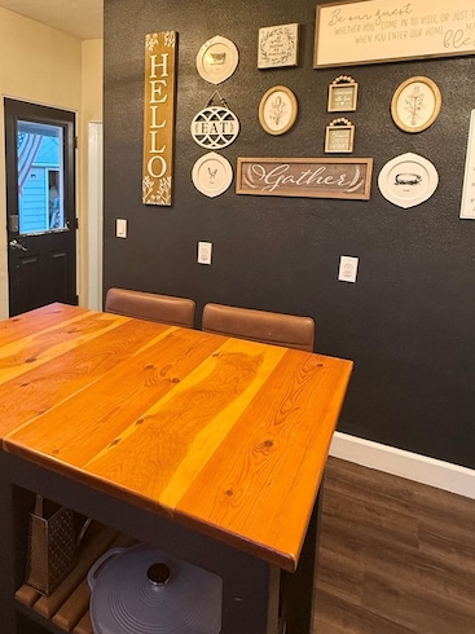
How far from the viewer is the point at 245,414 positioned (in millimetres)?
1158

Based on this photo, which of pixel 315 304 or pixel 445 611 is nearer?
pixel 445 611

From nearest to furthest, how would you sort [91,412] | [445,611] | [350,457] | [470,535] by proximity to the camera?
[91,412]
[445,611]
[470,535]
[350,457]

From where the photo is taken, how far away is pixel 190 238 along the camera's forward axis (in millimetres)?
2657

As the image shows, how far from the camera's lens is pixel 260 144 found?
237cm

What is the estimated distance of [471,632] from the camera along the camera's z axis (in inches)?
71.5

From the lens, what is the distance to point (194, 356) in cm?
150

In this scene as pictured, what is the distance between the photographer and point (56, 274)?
3.84 meters

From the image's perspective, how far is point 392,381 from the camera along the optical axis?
8.14ft

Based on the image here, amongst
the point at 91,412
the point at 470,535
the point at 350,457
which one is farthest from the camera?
the point at 350,457

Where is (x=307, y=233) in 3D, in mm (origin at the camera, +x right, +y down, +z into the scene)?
(364, -473, 2416)

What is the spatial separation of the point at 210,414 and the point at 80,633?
0.54m

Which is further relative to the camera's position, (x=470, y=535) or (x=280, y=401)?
(x=470, y=535)

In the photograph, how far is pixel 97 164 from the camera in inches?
148

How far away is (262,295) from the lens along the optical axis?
102 inches

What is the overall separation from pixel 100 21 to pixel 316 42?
197cm

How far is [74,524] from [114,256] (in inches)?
78.6

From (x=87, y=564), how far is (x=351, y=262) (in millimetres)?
1775

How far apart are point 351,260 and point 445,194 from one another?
1.73 feet

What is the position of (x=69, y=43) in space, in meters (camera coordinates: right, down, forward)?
(-1.47, -2.39, 3.35)

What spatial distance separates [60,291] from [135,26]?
2.42m

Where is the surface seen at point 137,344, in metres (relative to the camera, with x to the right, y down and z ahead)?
(-0.36, 0.09, 1.56)

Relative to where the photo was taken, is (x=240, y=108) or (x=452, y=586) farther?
(x=240, y=108)
